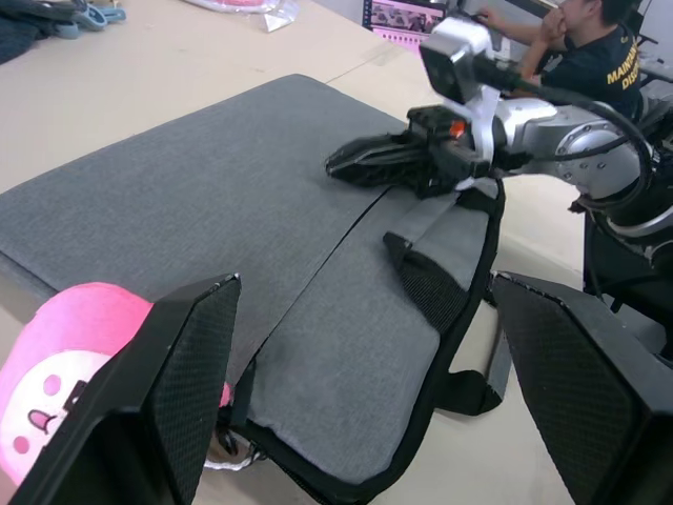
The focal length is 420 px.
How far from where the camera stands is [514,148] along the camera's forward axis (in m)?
0.33

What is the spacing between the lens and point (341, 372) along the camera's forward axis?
222 millimetres

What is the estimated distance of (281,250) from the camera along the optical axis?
27.2 centimetres

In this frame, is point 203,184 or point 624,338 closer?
point 624,338

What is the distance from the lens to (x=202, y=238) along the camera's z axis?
0.27m

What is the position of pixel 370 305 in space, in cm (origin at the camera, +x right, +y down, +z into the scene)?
(2.2, 3.4, 25.5)

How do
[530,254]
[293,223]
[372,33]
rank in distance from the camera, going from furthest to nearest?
[372,33] > [530,254] > [293,223]

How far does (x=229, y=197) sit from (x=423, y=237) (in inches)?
5.77

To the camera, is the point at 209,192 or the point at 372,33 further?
the point at 372,33

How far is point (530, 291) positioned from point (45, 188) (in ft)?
0.97

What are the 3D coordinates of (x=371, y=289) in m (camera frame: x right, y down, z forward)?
(0.024, 0.025, 0.264)

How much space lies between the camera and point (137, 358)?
6.4cm

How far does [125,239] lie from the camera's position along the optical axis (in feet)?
0.83

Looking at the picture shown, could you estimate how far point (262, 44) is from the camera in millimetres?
624

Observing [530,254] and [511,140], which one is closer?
[511,140]

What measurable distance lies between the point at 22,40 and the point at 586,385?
22.58 inches

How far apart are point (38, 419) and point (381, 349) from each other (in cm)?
16.1

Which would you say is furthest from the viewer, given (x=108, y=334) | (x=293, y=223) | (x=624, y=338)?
(x=293, y=223)

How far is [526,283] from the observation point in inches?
3.50

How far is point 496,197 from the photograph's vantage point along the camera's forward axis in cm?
39.9

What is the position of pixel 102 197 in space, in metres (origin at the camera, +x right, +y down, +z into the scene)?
(-0.154, -0.035, 0.272)

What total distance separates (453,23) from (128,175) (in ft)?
0.83
